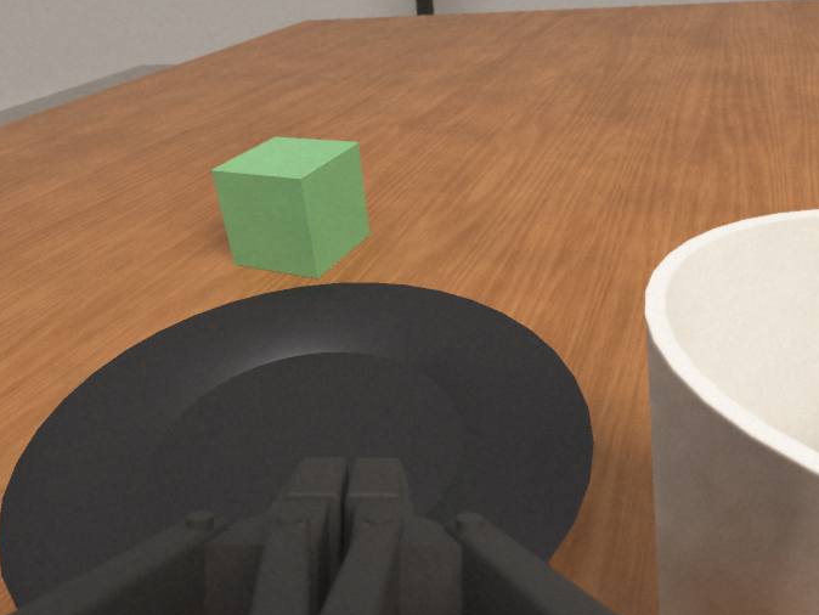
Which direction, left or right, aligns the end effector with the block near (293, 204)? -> The answer is left.
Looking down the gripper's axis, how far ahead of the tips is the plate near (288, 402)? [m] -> That'd be 0.103 m.
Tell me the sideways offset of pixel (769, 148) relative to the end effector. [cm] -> Should be 25.6 cm right.
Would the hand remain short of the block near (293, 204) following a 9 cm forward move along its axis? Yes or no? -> yes
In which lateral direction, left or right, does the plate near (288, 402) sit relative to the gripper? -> Easy: left.
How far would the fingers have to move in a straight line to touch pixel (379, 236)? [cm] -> I'd put it at 24.9 cm.
